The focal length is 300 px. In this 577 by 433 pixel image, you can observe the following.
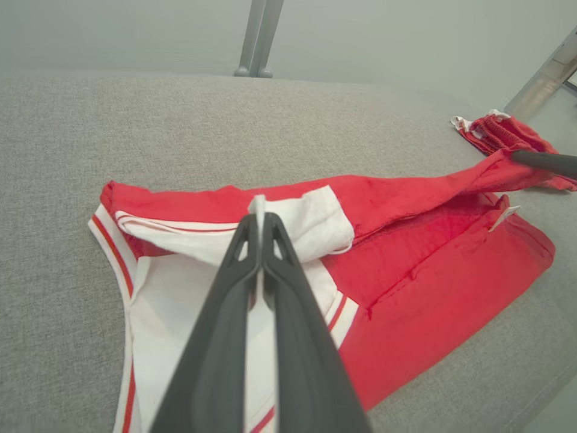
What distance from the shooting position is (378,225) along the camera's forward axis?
25.8cm

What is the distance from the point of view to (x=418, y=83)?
38.81 inches

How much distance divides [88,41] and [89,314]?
0.608 m

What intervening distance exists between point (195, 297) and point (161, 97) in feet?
0.807

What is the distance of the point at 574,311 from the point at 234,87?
1.558 feet

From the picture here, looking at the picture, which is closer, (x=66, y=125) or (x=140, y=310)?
(x=140, y=310)

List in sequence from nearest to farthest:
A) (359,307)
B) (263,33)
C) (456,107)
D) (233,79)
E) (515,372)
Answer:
(359,307), (515,372), (233,79), (456,107), (263,33)

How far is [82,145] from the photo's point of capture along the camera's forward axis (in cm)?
23.0

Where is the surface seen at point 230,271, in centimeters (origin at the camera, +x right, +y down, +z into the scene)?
(-1.6, 1.5, 7.8)

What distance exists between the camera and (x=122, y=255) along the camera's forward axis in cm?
18.5

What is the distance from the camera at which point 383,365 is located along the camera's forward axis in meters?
0.205

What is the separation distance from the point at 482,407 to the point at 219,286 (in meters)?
0.263

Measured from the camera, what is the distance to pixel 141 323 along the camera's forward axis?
163 millimetres

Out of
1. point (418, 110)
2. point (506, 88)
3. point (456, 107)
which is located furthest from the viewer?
point (506, 88)

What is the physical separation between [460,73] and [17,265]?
4.065ft

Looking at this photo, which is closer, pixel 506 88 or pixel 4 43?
pixel 4 43

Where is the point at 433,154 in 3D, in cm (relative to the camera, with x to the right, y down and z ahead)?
(19.4, -8.4, 41.5)

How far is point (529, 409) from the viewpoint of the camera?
0.253 m

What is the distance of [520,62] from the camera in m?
1.065

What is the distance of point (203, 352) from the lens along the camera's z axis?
0.190 feet

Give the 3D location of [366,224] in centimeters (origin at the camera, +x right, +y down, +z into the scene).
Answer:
(6.4, 0.6, 25.4)

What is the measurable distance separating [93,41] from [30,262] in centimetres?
56.8

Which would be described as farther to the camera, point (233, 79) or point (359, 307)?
point (233, 79)
